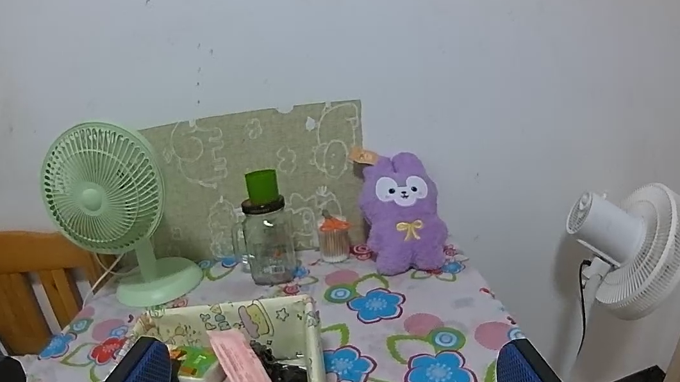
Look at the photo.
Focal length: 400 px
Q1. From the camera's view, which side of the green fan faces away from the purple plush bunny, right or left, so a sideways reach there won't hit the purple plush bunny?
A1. left

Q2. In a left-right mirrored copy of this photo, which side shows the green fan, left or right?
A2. right

